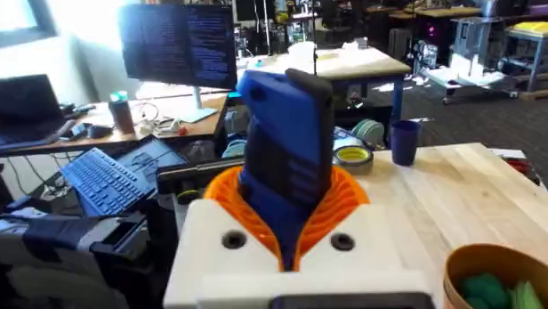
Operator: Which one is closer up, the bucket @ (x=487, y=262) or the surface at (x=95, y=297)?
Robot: The surface at (x=95, y=297)
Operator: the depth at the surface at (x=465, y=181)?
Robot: ~0.756 m
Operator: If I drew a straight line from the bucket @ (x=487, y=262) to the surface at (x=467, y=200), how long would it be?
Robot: ~0.278 m
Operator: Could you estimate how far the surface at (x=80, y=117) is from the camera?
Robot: ~1.632 m
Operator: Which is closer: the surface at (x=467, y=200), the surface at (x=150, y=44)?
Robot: The surface at (x=467, y=200)
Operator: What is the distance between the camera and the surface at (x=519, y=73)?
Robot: ~3.958 m
